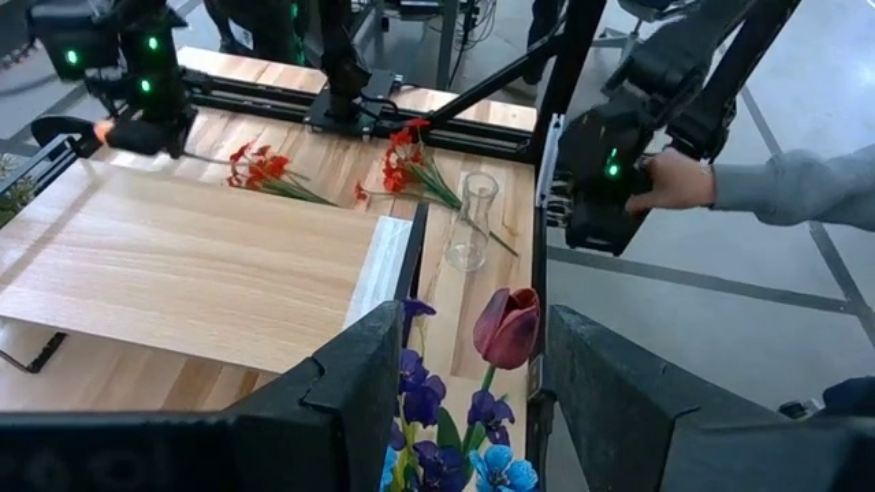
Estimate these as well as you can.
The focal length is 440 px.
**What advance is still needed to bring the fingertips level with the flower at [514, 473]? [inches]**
2.5 inches along the approach axis.

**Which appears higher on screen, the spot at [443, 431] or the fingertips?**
In the image, the fingertips appear higher than the spot at [443, 431].

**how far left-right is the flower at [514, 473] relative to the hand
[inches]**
Best guess: 1.0 inches right.

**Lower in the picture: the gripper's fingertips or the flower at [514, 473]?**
The flower at [514, 473] is lower in the picture.

